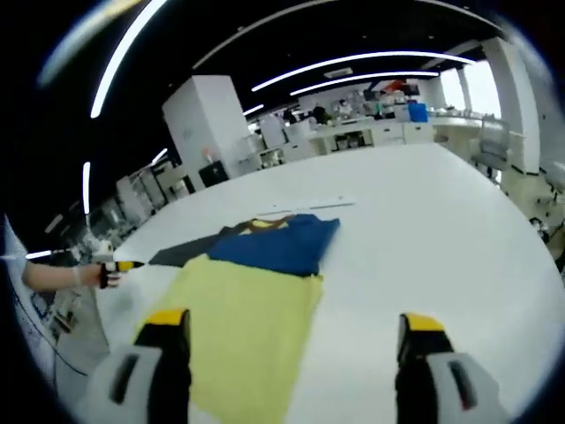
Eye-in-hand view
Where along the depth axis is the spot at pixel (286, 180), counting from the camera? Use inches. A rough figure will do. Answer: 30 inches
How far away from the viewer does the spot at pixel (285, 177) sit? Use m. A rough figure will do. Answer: 0.82 metres
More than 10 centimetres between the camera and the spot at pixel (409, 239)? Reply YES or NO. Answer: YES
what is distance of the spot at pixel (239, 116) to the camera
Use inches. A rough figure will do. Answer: 113 inches
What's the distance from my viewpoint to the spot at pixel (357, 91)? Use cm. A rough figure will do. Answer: 460 centimetres
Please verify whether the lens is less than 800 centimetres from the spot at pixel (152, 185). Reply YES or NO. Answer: YES
